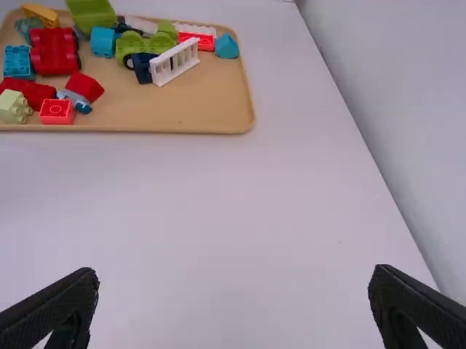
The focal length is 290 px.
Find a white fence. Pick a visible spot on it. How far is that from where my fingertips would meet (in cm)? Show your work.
Where the fingertips would meet: at (235, 282), depth ≈ 9.5 cm
White fence: at (175, 62), depth ≈ 44.3 cm
Forward = object depth - fingertip depth = 44.3 - 9.5 = 34.8 cm
Right of the fingertips ≈ -9.2 cm
Down from the fingertips ≈ -21.4 cm
Straight-line distance = √(forward² + right² + down²) = √(34.8² + (-9.2)² + (-21.4)²) = 41.9 cm
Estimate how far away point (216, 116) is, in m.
0.430
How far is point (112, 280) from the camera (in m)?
0.287
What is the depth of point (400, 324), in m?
0.082
